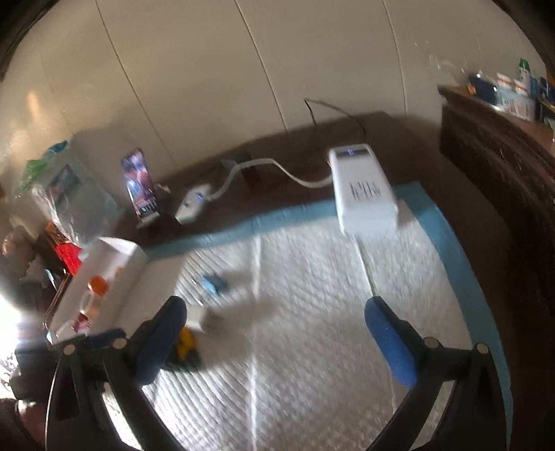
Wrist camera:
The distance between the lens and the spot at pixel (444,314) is 14.0 cm.
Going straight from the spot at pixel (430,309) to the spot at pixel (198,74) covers 69.4 cm.
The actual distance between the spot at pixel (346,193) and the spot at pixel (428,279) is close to 13.1 cm.
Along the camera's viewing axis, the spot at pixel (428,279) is 16.8 cm out.
